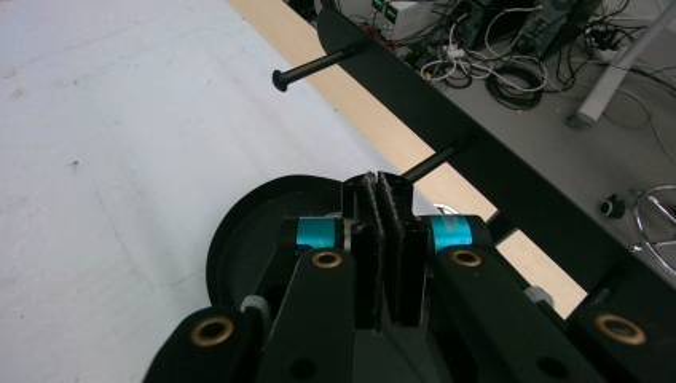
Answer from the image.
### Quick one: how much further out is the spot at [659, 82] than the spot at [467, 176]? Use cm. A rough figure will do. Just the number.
138

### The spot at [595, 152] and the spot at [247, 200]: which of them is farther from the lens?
spot at [595, 152]

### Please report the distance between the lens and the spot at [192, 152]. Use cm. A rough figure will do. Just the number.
35

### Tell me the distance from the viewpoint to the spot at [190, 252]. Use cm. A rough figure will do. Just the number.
29

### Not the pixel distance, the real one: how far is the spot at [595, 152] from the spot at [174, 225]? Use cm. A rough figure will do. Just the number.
151

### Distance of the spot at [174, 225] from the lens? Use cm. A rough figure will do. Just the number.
31

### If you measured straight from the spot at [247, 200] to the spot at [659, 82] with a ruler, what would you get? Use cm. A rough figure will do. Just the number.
198

